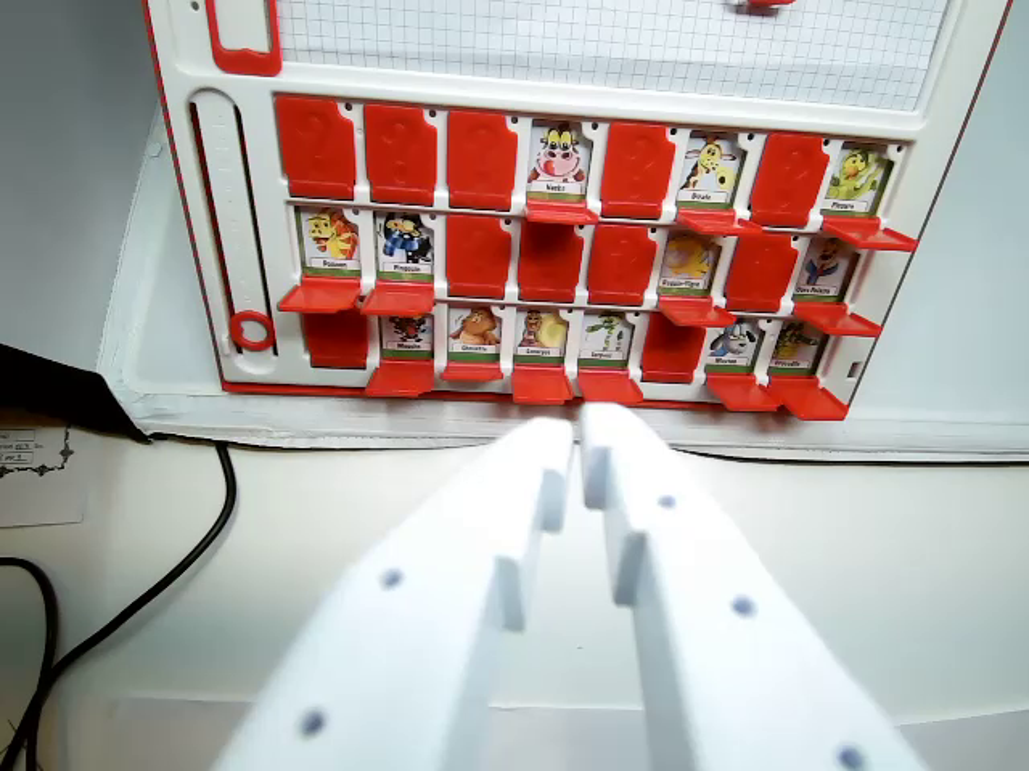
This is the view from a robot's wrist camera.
- Identify the paper slip and give its position relative to the camera as x, y, z in inches, using the axes x forward, y left, z up.
= (10.4, 9.0, -2.1)
